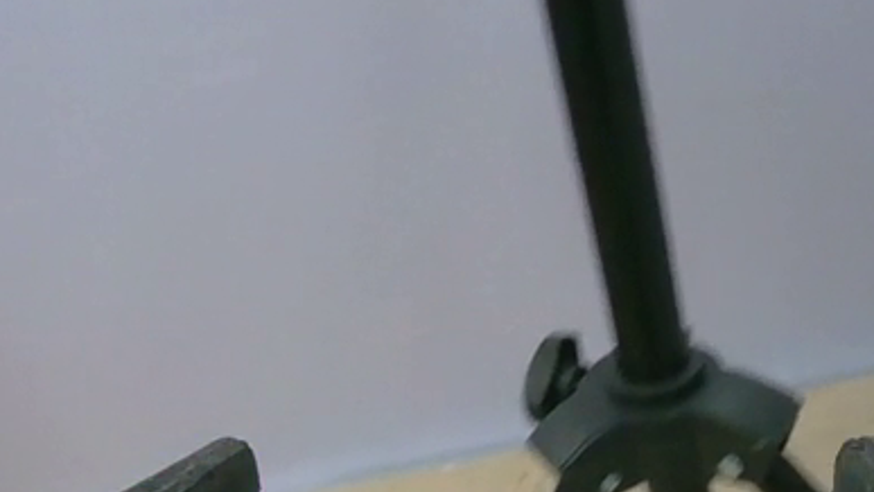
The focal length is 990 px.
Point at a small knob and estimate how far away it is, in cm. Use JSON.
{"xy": [554, 375], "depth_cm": 27.4}
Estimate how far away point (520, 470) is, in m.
0.67
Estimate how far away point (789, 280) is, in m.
0.67
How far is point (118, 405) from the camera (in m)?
0.69
